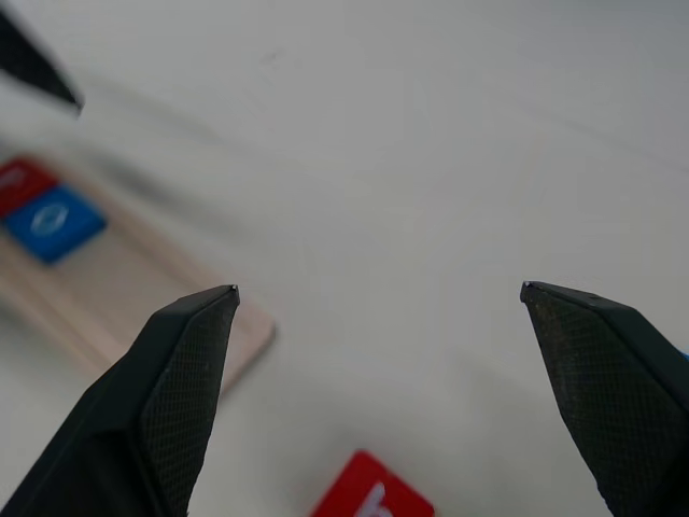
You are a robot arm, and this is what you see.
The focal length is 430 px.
Give me the range from the camera to the spot at (271, 61).
Around 309mm.
Give me the range from the camera to the spot at (47, 91).
Around 185mm.
Give me the range from the camera to the spot at (93, 360).
Around 172mm.
Give me the range from the camera to the spot at (404, 487).
Around 138mm.
